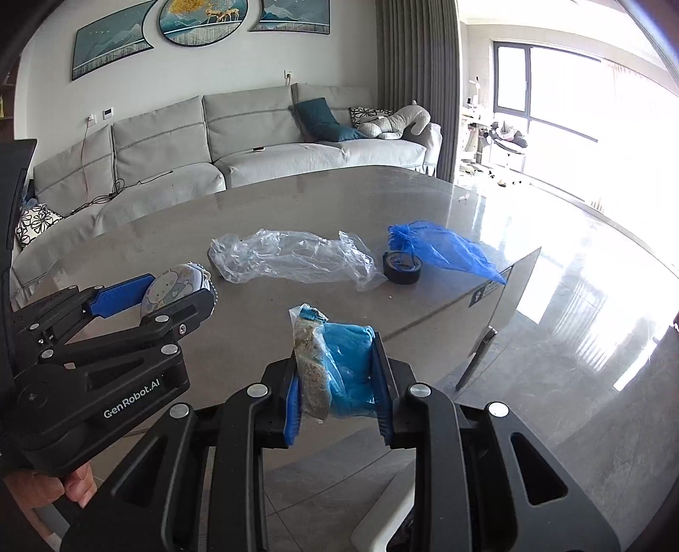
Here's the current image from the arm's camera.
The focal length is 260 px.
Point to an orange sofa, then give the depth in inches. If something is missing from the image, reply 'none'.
none

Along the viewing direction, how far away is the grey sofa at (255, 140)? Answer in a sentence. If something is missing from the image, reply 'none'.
The grey sofa at (255, 140) sits 65.9 inches from the camera.

